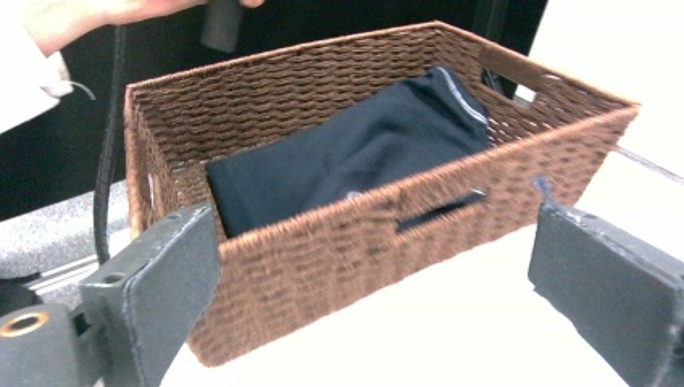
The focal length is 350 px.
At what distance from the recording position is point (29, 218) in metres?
1.34

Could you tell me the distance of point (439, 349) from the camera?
259 millimetres

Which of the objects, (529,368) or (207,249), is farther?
(529,368)

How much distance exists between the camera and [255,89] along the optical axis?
40.3 cm

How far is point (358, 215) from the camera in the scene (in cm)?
21.1

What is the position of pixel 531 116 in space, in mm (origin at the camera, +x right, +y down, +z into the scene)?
(199, -80, 365)

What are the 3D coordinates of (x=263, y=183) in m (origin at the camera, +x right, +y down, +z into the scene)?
(-0.082, -0.011, 0.370)

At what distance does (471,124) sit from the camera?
40.8cm

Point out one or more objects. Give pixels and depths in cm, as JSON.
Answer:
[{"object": "dark cloth", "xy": [355, 153], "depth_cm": 38.8}, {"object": "basket", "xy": [339, 242], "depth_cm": 22.0}]

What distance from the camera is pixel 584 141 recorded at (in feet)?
0.90

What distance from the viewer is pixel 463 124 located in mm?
413

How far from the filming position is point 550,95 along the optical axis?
339 mm

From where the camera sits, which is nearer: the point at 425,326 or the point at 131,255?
the point at 131,255

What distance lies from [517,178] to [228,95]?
306mm

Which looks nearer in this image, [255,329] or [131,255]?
[131,255]

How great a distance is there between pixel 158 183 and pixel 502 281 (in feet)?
1.02

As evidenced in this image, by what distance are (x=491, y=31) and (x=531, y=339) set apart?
125.7 centimetres

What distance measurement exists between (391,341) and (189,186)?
0.28 m
